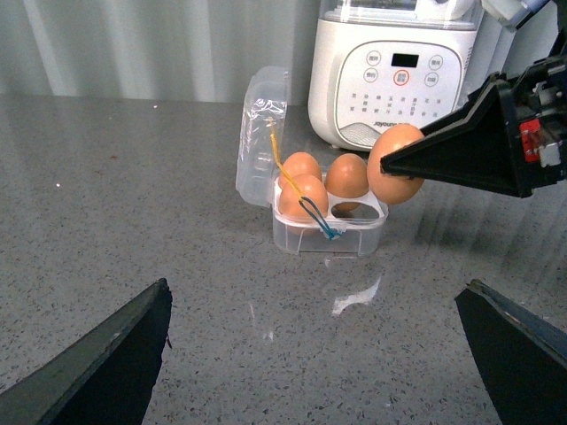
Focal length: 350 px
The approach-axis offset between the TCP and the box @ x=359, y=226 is 17.3 cm.
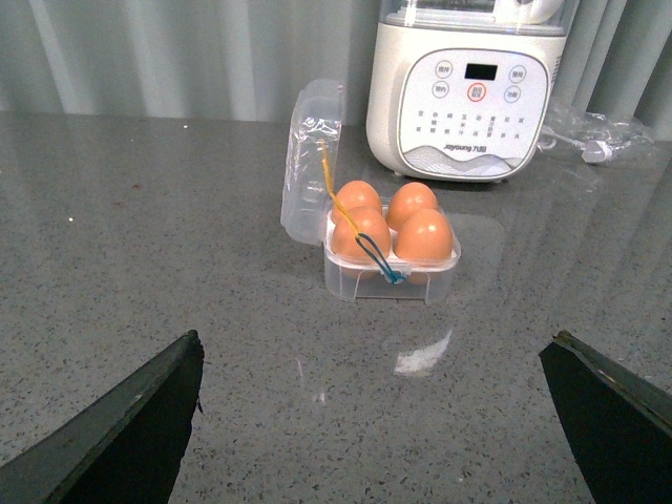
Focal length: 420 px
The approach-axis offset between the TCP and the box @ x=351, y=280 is 17.6 cm.
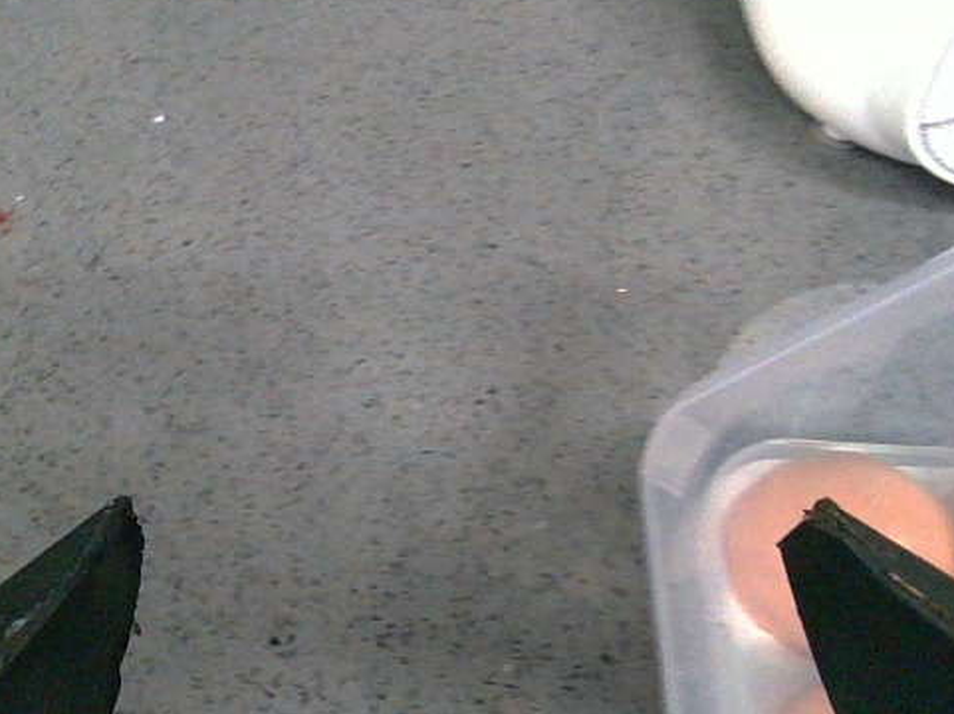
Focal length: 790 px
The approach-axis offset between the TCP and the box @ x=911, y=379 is 12.8 cm.
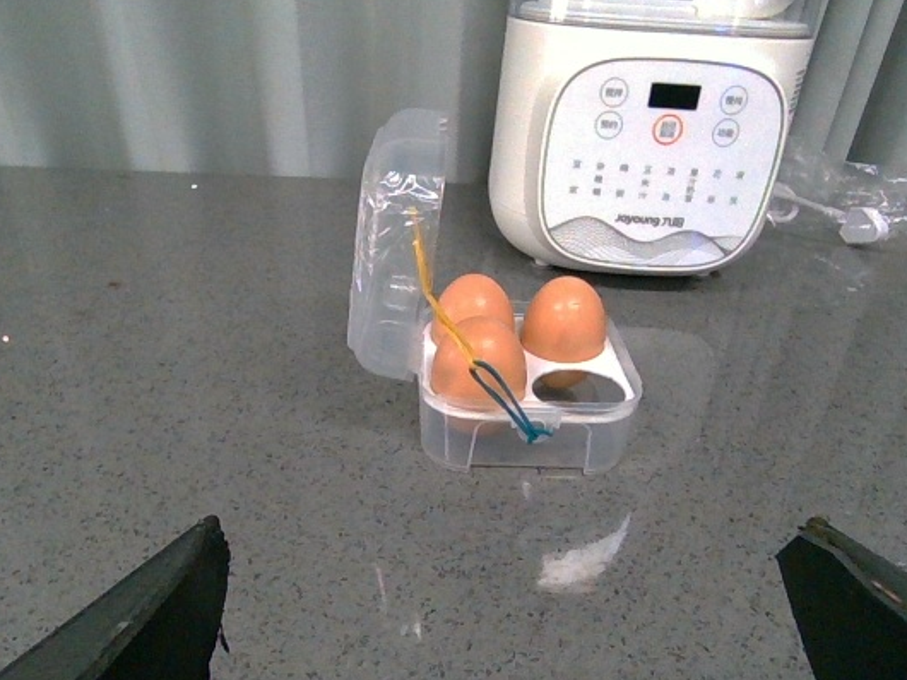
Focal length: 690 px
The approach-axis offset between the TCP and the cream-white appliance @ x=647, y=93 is 37.6 cm.
